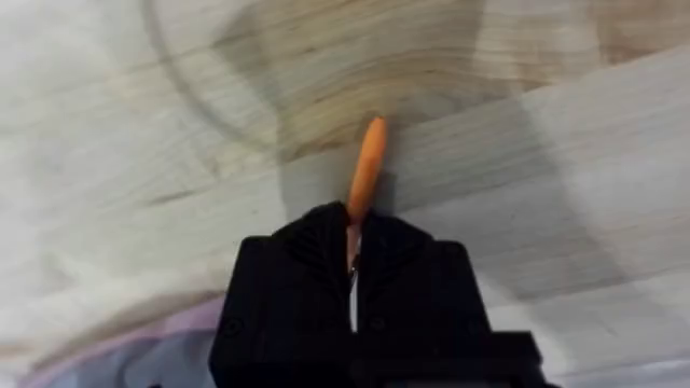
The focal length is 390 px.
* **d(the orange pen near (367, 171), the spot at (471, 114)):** 55mm.
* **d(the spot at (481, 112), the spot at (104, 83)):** 171mm.
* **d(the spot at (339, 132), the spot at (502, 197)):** 92mm.
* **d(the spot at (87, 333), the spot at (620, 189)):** 346mm.
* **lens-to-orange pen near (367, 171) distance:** 193mm.
